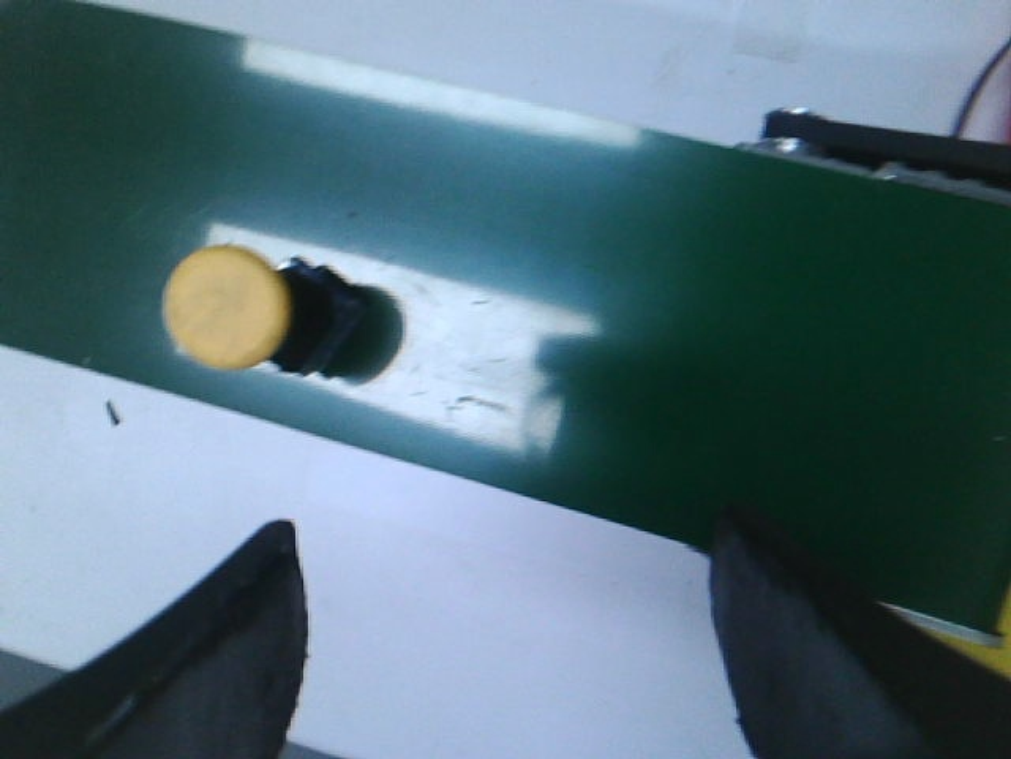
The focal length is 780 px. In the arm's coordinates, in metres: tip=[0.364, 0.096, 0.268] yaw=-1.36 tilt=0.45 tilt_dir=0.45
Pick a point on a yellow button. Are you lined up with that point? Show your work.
Yellow button: at (226, 304)
Spot straight below the gripper: (570, 480)
Offset right in the image ≈ -0.096 m
Offset up in the image ≈ 0.059 m
Image right, in the arm's axes = (cos(yaw), sin(yaw)) = (cos(-1.36), sin(-1.36)) = (0.209, -0.978)
Image up, in the arm's axes = (-sin(yaw), cos(yaw)) = (0.978, 0.209)
Move = offset right × image right + offset up × image up = -0.096 × (0.209, -0.978) + 0.059 × (0.978, 0.209) = (0.038, 0.106) m
New position = tip + move = (0.364, 0.096) + (0.038, 0.106) = (0.402, 0.202) m
Distance to move = √(0.038² + 0.106²) = 0.113 m
Lined up (within 0.02 m)? 0.113 ≥ 0.02, so no
